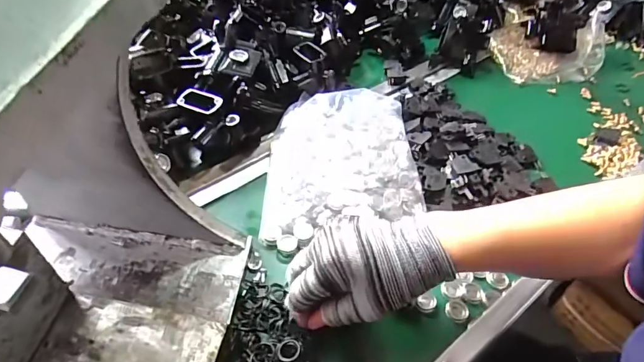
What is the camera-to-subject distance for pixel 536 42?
643 mm

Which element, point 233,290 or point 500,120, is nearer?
point 233,290

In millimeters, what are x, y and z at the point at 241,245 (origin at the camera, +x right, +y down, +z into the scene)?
(-72, 58, 378)

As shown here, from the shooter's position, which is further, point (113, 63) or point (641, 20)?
point (641, 20)

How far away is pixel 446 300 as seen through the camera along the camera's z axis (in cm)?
36.8

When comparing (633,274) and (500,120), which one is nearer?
(633,274)

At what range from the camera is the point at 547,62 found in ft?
2.035

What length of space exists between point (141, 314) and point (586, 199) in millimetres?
354

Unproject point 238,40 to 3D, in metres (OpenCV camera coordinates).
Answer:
(-0.102, -0.173, 0.512)

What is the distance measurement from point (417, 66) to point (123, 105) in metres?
0.424

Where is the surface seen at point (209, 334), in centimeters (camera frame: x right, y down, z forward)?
(-8.2, 11.2, 30.5)

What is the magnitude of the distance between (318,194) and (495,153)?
0.217 meters

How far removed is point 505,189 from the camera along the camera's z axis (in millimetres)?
453

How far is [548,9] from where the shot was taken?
609 millimetres

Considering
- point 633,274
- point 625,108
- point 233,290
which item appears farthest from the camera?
point 625,108

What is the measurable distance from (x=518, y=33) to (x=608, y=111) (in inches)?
7.15

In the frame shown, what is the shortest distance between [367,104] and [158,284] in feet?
0.986

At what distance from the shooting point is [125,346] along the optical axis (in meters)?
0.294

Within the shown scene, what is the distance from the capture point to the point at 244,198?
17.03 inches

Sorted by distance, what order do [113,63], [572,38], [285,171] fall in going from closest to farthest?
[113,63] < [285,171] < [572,38]

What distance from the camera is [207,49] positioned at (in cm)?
50.4

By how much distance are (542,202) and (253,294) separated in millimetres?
251

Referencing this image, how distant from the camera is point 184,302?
0.340m
